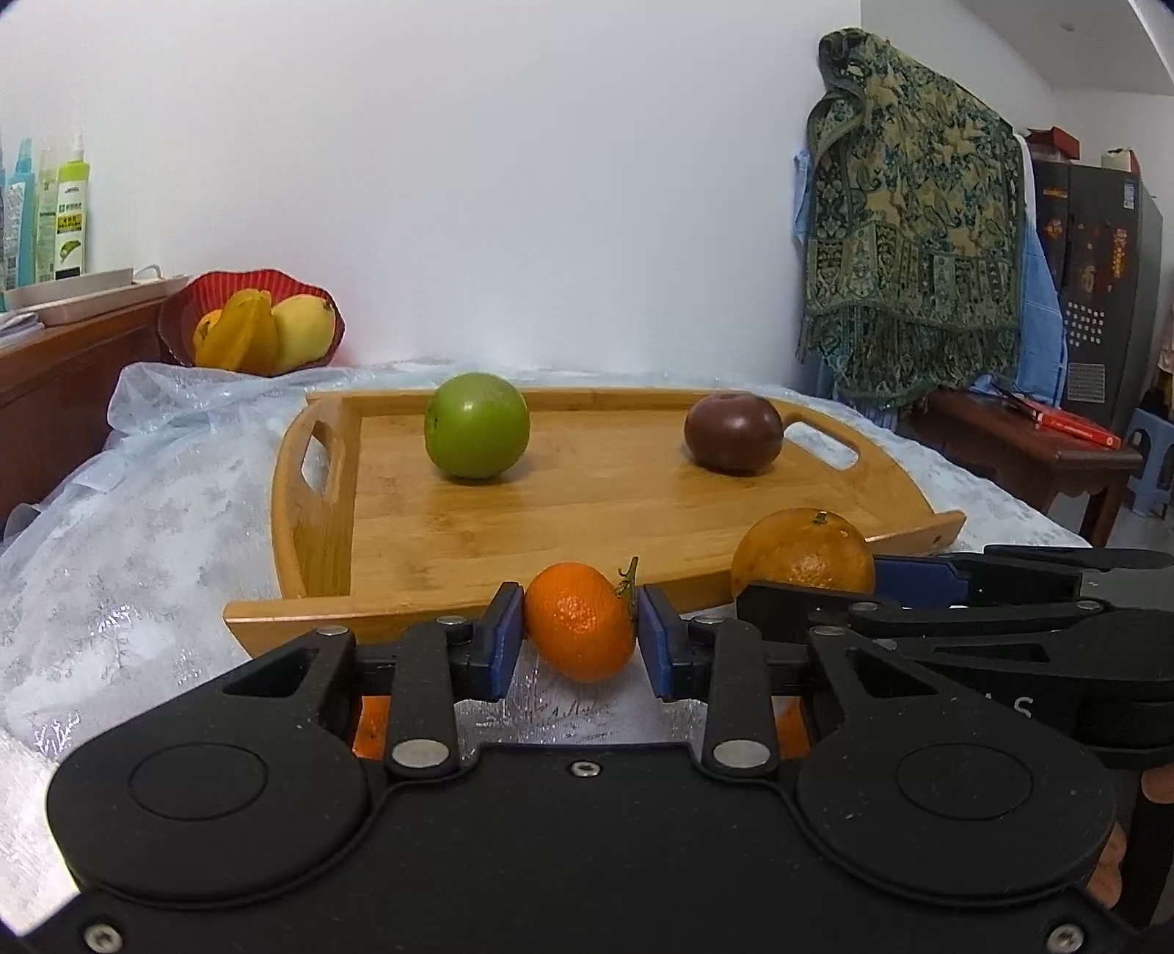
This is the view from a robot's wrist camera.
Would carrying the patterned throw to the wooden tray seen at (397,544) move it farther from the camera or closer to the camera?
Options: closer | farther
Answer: closer
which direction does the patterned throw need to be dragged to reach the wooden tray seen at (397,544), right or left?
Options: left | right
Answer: left
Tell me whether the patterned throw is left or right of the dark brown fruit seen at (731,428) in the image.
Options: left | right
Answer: right
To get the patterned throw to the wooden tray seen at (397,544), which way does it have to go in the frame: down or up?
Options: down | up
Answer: down
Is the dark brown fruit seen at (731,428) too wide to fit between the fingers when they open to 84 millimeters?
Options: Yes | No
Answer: No
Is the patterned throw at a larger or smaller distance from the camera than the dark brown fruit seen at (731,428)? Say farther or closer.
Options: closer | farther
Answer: farther
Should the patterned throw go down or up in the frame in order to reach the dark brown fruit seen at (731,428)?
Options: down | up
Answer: down
